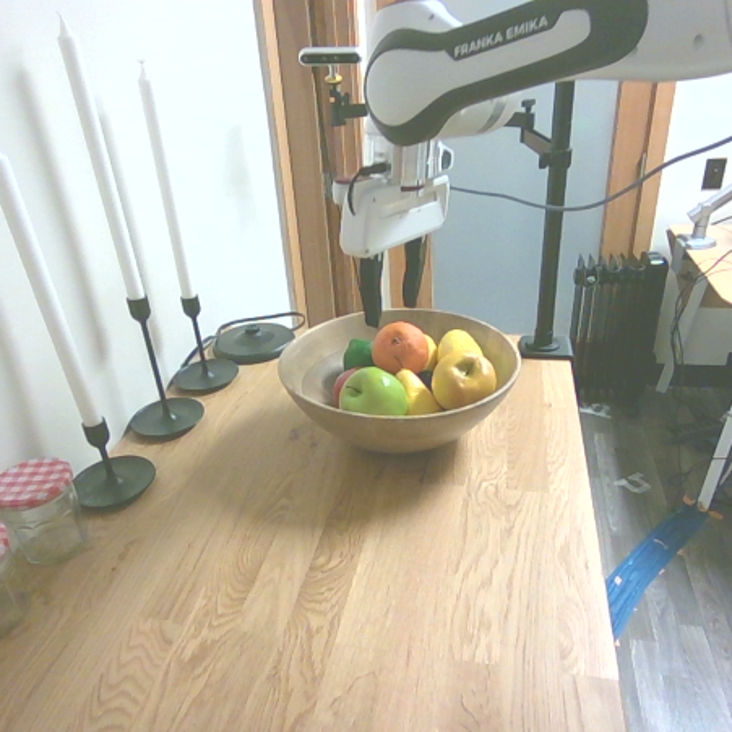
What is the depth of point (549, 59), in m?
0.497
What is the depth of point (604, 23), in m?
0.469
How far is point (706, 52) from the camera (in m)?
0.473
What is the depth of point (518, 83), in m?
0.519
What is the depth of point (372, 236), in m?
0.712
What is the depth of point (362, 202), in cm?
68.9
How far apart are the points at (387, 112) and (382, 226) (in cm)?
15.5
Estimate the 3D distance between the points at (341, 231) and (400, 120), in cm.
15.7
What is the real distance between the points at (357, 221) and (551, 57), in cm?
26.1
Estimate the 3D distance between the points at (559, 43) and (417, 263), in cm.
36.8
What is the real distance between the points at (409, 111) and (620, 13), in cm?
18.2
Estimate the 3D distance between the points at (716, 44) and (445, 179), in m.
0.370
